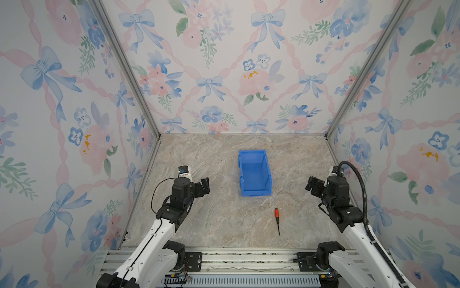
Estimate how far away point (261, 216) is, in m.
0.882
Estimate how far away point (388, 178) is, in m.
0.782
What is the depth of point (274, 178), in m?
1.015
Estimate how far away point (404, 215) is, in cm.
71.2
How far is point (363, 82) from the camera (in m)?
0.927
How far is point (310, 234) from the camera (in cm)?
83.0
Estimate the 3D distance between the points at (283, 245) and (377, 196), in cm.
50.4
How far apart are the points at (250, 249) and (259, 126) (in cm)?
74.6
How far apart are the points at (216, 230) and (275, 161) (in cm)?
52.5
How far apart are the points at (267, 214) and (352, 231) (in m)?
0.419
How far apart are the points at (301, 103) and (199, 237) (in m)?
0.923
